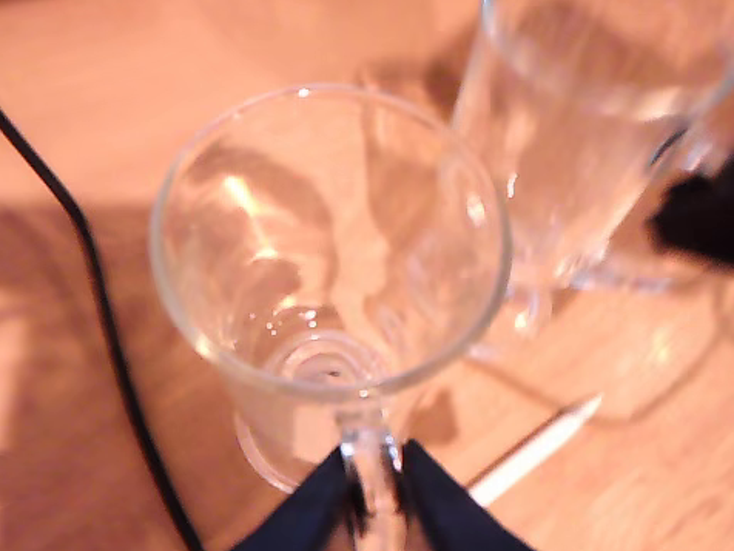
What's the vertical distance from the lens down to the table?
It's 248 millimeters up.
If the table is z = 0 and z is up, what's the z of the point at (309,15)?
It's 0 millimeters up.
